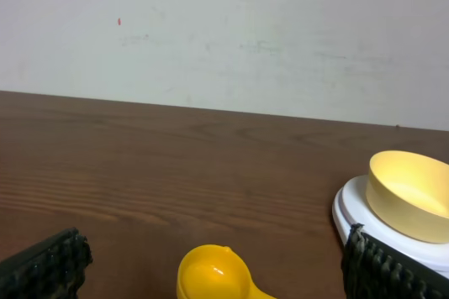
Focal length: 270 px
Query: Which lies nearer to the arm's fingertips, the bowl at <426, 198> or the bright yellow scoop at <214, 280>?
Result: bright yellow scoop
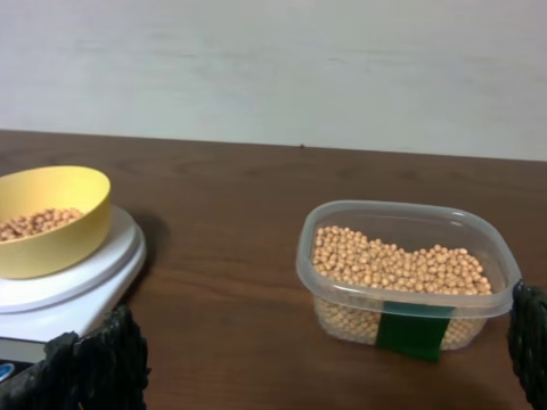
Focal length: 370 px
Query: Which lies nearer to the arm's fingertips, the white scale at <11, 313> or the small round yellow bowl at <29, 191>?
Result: white scale
